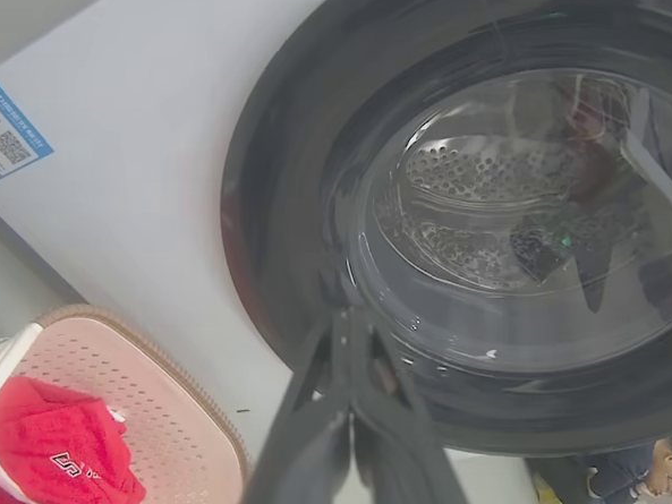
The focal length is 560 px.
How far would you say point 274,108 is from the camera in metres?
0.372

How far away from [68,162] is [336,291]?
0.250 metres

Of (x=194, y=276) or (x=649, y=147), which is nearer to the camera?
(x=649, y=147)

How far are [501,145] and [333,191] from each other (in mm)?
134

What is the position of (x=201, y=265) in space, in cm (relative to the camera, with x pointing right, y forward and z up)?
(-12.5, 52.4, -1.4)

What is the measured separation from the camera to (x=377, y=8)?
323mm

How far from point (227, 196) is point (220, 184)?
38mm

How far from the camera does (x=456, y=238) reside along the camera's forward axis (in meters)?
0.486

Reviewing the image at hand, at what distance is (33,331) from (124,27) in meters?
0.221

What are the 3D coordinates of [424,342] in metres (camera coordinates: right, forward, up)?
(0.080, 0.494, -0.083)

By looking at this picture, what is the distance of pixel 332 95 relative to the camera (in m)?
0.363

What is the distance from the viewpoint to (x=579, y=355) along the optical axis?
0.480 metres

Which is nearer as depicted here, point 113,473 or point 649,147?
point 649,147

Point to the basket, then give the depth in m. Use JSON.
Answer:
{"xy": [167, 418], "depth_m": 0.560}

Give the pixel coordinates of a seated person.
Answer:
[631,468]

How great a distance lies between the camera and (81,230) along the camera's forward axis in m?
0.528

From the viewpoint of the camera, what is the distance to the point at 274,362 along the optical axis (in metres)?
0.603

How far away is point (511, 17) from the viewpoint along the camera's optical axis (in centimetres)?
31.8
